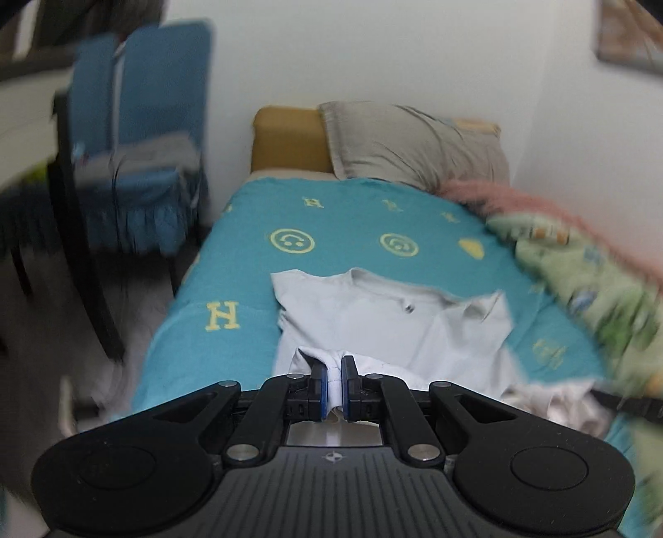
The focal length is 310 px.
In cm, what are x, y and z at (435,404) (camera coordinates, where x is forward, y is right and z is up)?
(8.7, 3.1, -3.5)

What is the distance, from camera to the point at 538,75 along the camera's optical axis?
86.6cm

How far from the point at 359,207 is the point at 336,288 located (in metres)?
0.346

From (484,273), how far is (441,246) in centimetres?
11.0

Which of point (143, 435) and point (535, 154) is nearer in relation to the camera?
point (143, 435)

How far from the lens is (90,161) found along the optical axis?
68.0cm

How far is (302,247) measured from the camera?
1.706ft

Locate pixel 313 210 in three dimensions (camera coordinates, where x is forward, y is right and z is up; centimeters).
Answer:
(64.6, -4.4, 17.0)

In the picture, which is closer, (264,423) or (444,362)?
(264,423)

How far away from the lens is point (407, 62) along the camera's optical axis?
2.828ft

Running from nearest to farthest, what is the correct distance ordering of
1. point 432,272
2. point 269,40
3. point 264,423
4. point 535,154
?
1. point 264,423
2. point 432,272
3. point 269,40
4. point 535,154

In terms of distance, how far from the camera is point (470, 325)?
37.2cm

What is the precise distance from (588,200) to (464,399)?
1.130 meters

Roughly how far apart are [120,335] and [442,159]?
1.143 meters

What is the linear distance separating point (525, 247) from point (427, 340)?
0.476 meters

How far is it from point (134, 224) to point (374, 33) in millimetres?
994

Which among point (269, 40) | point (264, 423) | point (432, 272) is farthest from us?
point (269, 40)

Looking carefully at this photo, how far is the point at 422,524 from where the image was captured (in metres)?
0.039

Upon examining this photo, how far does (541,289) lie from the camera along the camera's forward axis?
0.561 metres

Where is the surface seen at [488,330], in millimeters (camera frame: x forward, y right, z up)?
(371, 203, -53)

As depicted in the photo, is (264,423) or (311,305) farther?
(311,305)

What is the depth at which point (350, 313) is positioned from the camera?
0.375 metres

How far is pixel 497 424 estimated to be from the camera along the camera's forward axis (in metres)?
0.066
